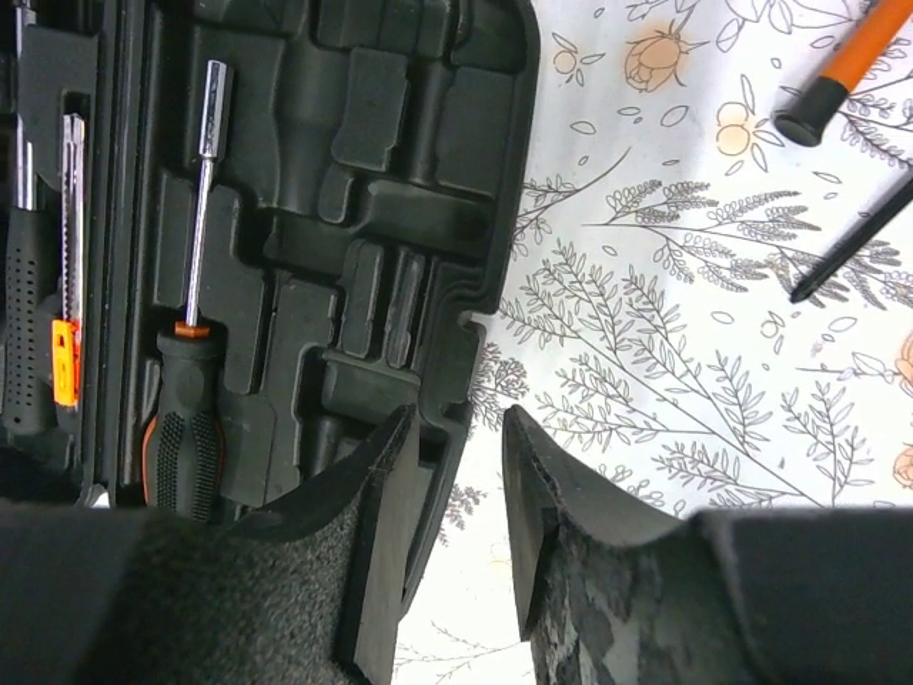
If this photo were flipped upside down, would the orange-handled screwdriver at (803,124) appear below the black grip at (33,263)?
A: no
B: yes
B: yes

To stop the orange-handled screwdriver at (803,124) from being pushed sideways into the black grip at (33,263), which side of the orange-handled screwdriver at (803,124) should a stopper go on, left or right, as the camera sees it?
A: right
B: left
B: left

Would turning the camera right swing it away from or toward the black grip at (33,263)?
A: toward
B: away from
B: away from

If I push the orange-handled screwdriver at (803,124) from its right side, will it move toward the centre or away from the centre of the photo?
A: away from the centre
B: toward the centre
B: toward the centre

